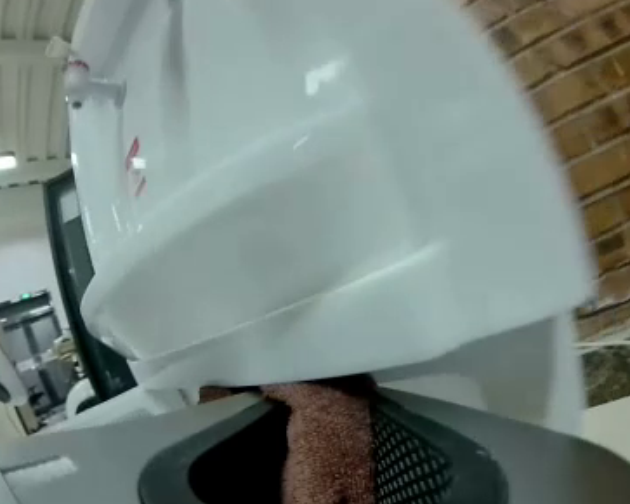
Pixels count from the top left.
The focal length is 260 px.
(1) How far into the scene is the point at (238, 122), counting from the camera? No need to be exact.
Solution: 111 mm
(2) Which is at less depth: the point at (98, 124) or the point at (170, 132)?
Solution: the point at (170, 132)
(3) depth from camera for the point at (245, 77)
No need to be exact.
Solution: 105 mm
(4) Tell me the distance between the point at (245, 77) and the point at (238, 122). No need to be exact.
Solution: 21 mm
